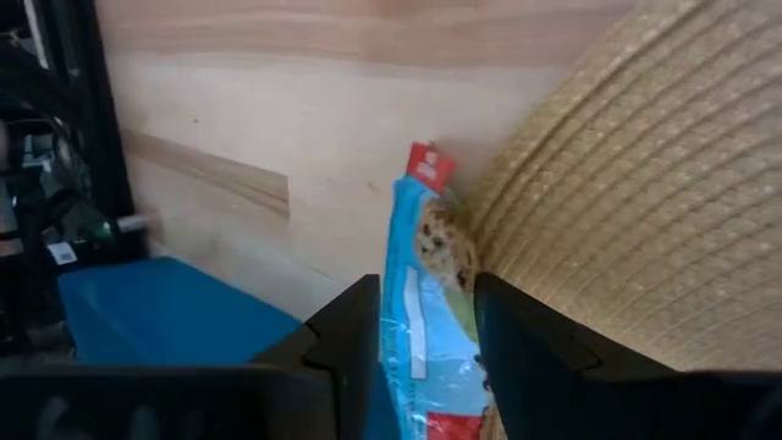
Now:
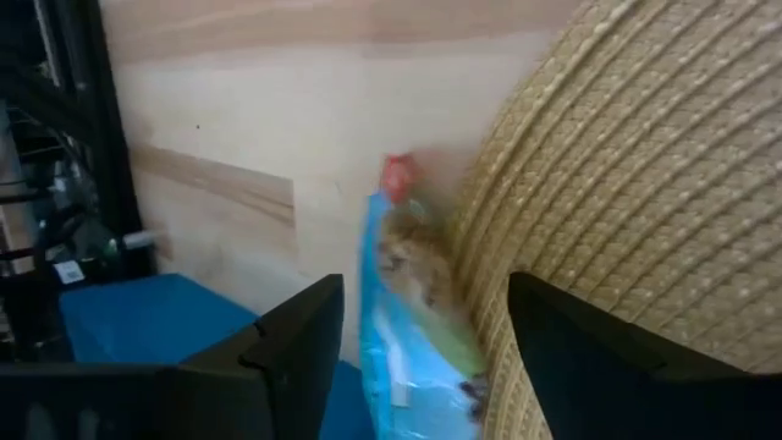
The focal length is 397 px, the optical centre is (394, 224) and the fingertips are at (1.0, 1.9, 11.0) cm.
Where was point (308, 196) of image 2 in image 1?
[303, 191]
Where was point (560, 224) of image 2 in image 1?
[569, 221]
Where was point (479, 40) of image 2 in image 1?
[484, 68]
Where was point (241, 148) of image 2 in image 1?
[237, 142]
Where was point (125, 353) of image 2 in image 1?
[131, 332]
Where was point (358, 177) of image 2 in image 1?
[352, 178]
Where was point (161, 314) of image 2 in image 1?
[161, 296]
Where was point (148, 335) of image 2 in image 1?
[151, 316]
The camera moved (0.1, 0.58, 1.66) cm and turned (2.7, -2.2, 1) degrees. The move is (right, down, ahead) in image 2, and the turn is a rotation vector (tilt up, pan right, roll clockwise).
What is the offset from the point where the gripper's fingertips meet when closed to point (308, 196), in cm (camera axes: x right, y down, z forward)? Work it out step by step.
Match in image 1: (303, 191)
Lens distortion: small
Without the rotation = (303, 191) rotated by (-2.7, 2.2, -1) degrees = (319, 211)
Disparity in y = 211 - 196 = 15 px
Pixels from centre = 211 - 224 = -13 px
Depth = (focal length · move down - pixels from centre · move ahead) / disparity = (397 · 0.58 - (-13) · 1.66) / 15 = (230.26 - (-21.58)) / 15 = 251.84 / 15 = 16.8 cm
Right of the camera = (x - centre x) · depth / focal length = (308 - 394) · 16.8 / 397 = -3.6 cm
Down from the camera = (y - centre y) · depth / focal length = (196 - 224) · 16.8 / 397 = -1.2 cm
Offset = (right, down, depth) - fingertips = (-3.6, -1.2, 16.8) - (1.0, 1.9, 11.0) = (-4.6, -3.1, 5.8) cm
Is that point where the fingertips would close? no
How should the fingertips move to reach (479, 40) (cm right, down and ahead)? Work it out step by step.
Match in image 1: (484, 68)
Lens distortion: small
Without the rotation = (484, 68) rotated by (-2.7, 2.2, -1) degrees = (496, 86)
Disparity in y = 86 - 40 = 46 px
Pixels from centre = 86 - 224 = -138 px
Depth = (focal length · move down - pixels from centre · move ahead) / disparity = (397 · 0.58 - (-138) · 1.66) / 46 = (230.26 - (-229.08)) / 46 = 459.34 / 46 = 10.0 cm
Right of the camera = (x - centre x) · depth / focal length = (479 - 394) · 10.0 / 397 = 2.1 cm
Down from the camera = (y - centre y) · depth / focal length = (40 - 224) · 10.0 / 397 = -4.6 cm
Offset = (right, down, depth) - fingertips = (2.1, -4.6, 10.0) - (1.0, 1.9, 11.0) = (1.1, -6.5, -1.0) cm
Is that point where the fingertips would close? no
